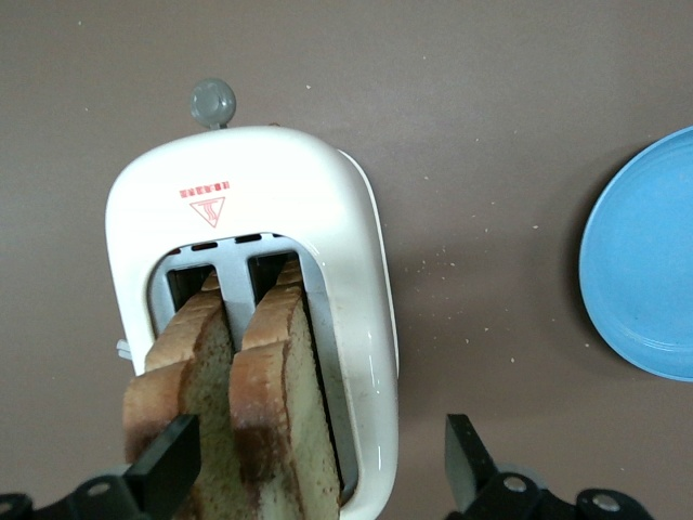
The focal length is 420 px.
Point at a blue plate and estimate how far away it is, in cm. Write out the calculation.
Pixel: (650, 272)
Endpoints: (635, 156), (635, 365)
Size in the image = 365 - 156 = 209 px
Physical size: about 16.3 cm
Distance from the camera = focal length * physical size / size in the image = 420 * 16.3 / 209 = 32.8 cm
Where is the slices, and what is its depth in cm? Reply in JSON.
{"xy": [272, 379], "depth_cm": 14.3}
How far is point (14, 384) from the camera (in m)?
0.40
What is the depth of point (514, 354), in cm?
36.0
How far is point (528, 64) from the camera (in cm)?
32.0
